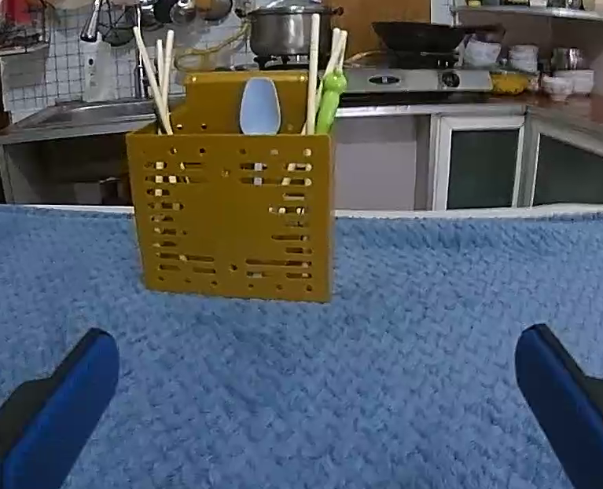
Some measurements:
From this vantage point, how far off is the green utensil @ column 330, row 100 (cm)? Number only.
36.2
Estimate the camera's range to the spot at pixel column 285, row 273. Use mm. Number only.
371
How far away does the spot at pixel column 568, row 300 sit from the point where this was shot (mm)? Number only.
354
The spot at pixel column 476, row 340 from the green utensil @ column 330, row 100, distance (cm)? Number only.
20.9
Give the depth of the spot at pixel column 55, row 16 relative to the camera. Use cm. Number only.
143.1
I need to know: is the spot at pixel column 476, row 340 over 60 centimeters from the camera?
No.
